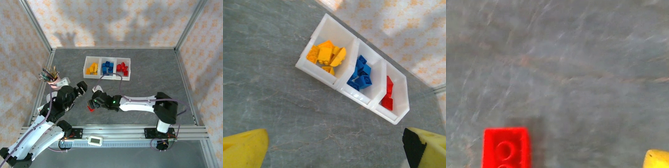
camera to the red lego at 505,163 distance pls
17.8 cm
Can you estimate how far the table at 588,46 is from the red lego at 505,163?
11.5 cm
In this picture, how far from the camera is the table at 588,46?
21.2 cm
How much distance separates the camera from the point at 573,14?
22.2 cm
